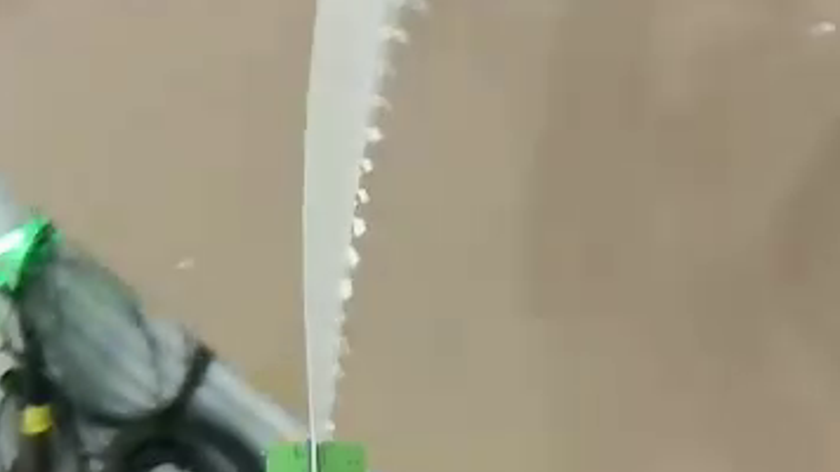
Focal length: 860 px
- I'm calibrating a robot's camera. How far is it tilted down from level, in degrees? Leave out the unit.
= 64
